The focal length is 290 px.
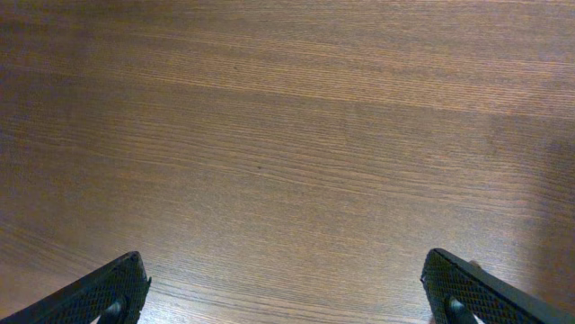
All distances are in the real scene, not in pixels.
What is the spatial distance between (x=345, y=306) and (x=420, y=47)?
0.31 metres

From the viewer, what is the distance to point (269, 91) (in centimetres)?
36.0

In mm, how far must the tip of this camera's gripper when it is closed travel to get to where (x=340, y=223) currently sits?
253

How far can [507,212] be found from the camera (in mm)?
308

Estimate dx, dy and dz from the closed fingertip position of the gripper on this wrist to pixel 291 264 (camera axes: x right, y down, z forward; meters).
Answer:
(0.005, 0.086, 0.249)

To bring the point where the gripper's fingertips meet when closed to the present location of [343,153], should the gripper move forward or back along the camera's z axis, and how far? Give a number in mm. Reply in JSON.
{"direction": "forward", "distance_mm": 246}

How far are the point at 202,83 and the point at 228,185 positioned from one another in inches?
5.38

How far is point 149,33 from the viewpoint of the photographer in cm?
39.3

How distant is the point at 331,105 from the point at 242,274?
0.757 feet

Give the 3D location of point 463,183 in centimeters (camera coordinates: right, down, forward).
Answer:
(19.2, 2.2, 31.8)

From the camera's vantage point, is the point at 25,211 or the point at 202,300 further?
the point at 25,211

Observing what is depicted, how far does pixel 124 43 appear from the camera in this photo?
0.40 meters

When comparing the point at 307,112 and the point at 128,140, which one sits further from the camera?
the point at 128,140

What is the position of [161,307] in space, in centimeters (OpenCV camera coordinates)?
(-16.2, 18.4, 37.0)

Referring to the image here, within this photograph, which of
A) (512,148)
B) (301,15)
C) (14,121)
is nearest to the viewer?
(512,148)

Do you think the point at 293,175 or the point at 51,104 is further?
the point at 51,104

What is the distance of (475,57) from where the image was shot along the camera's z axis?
323mm

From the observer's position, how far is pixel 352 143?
13.40 inches

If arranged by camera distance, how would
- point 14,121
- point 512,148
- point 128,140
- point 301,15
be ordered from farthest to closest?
point 14,121
point 128,140
point 301,15
point 512,148

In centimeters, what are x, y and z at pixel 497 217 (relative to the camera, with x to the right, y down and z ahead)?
(22.4, 5.9, 31.0)

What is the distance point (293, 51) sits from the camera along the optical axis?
1.175 ft

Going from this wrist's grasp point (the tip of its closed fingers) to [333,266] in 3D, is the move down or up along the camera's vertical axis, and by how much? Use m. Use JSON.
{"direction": "down", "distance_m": 0.086}

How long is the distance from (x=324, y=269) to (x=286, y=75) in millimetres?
236

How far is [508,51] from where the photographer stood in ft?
1.04

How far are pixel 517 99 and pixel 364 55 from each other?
17.2cm

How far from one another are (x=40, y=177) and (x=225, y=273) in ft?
0.99

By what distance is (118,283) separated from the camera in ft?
0.26
